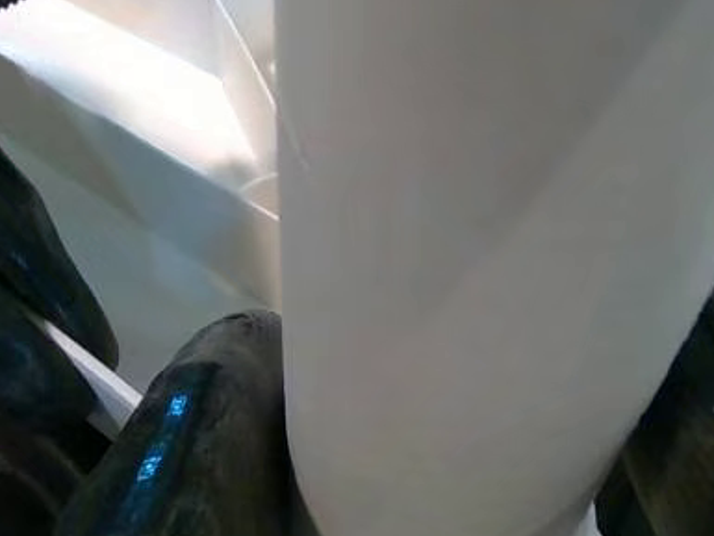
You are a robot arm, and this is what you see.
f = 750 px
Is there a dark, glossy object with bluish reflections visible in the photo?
Yes, a dark, glossy object with bluish reflections is visible.
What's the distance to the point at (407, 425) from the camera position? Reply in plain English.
The depth of the point at (407, 425) is 6.4 cm.
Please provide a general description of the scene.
A large, smooth, pale surface with a rounded lower edge fills much of the centre and right of the view. Dark, rounded, glossy shapes appear at the lower left, and bright light falls on pale surfaces at the upper left.
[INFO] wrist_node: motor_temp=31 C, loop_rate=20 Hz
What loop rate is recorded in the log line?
The recorded loop rate is 20 Hz.
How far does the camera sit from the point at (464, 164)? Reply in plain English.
In this image, the depth of the point at (464, 164) is roughly 5.2 cm.
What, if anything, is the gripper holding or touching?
Unclear from this view
